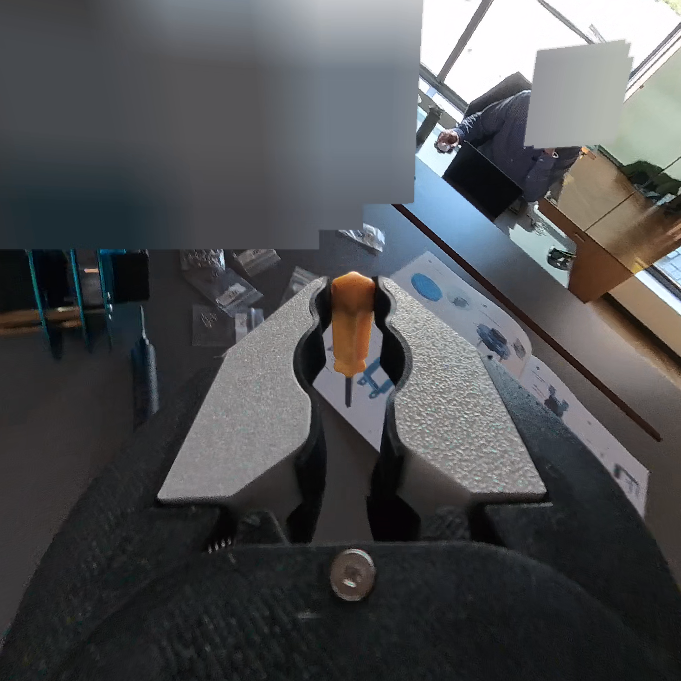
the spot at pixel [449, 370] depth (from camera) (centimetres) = 9.0
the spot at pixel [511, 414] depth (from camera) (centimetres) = 7.8
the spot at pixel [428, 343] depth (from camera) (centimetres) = 9.8
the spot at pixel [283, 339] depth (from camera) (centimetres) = 10.2
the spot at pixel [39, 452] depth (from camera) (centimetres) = 24.6
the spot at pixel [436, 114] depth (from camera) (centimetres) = 157.4
